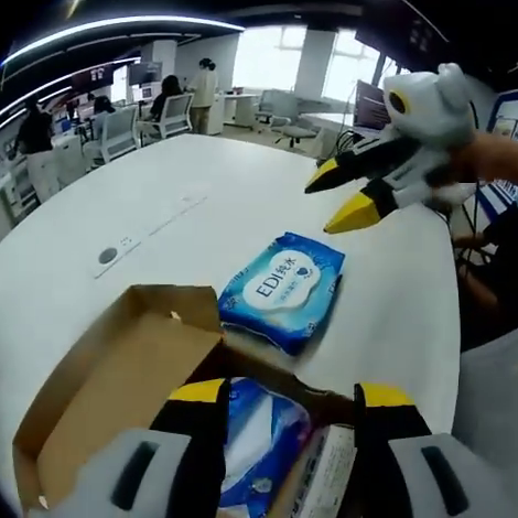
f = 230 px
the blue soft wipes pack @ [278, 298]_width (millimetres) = 115
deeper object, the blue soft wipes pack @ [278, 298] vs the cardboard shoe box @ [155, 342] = blue soft wipes pack
